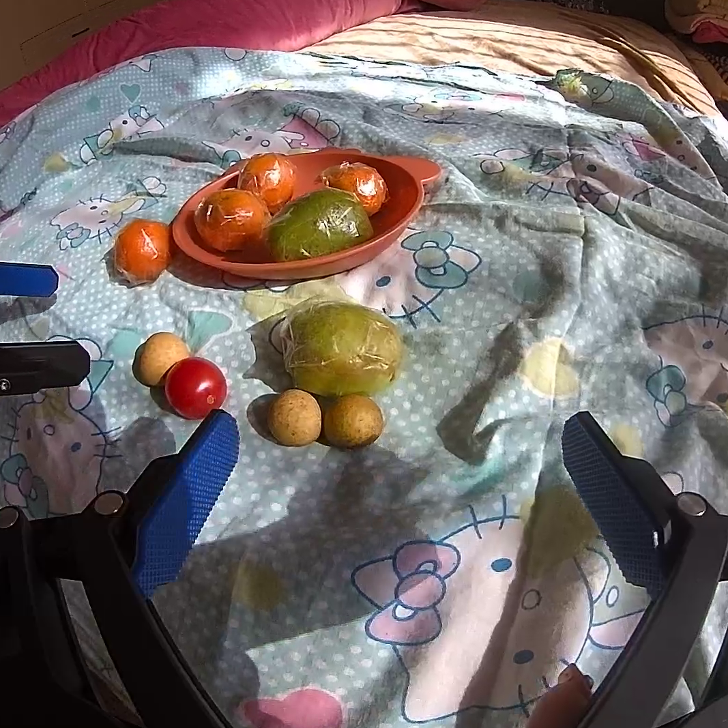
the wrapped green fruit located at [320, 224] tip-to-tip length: 5.3 centimetres
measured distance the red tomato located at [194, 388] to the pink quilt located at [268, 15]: 66.2 centimetres
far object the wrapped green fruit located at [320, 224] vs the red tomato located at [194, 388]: the wrapped green fruit
